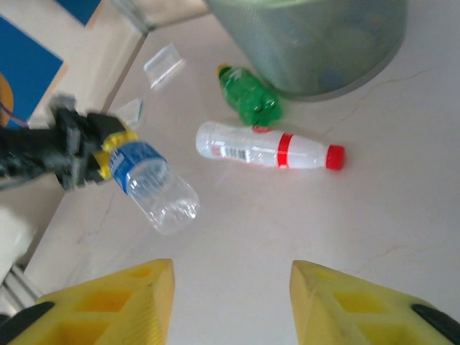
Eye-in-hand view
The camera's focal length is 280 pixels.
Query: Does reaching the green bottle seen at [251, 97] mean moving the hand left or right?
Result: Right
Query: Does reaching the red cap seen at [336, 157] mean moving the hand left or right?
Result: Right
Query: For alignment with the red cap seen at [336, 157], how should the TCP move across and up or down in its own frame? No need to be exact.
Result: Right 12 cm; down 6 cm
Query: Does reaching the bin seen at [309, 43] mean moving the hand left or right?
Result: Right
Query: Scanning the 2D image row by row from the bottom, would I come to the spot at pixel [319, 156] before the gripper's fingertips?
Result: No
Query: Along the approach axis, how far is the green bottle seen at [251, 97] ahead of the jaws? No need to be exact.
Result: 34 cm
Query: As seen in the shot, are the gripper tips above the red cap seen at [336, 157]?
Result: No
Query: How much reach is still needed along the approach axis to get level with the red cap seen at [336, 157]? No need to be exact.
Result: 23 cm
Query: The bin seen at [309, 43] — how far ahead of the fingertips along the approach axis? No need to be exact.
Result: 26 cm
